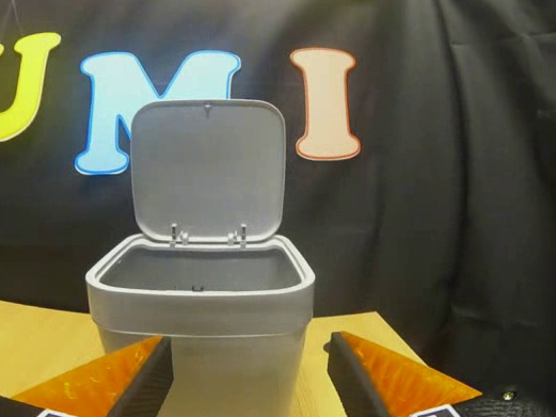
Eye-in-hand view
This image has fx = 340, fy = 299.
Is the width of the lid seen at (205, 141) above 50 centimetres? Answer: No
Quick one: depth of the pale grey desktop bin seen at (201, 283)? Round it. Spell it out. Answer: Forty-four centimetres
